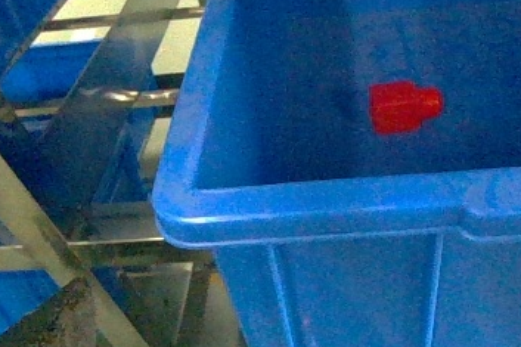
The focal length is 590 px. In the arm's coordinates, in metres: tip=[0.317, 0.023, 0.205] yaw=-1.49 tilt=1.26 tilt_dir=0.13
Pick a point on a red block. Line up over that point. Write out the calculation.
Red block: pixel (403, 104)
Going straight down, the gripper lands: below the picture
Offset right in the picture ≈ 0.049 m
Offset up in the picture ≈ 0.324 m
Picture right, in the arm's axes = (cos(yaw), sin(yaw)) = (cos(-1.49), sin(-1.49)) = (0.081, -0.997)
Picture up, in the arm's axes = (-sin(yaw), cos(yaw)) = (0.997, 0.081)
Move = offset right * picture right + offset up * picture up = 0.049 * (0.081, -0.997) + 0.324 * (0.997, 0.081) = (0.327, -0.023) m
New position = tip + move = (0.317, 0.023) + (0.327, -0.023) = (0.644, 0.000) m
Distance to move = sqrt(0.327^2 + (-0.023)^2) = 0.328 m
Lined up before the move (within 0.02 m)? 0.328 >= 0.02, so no
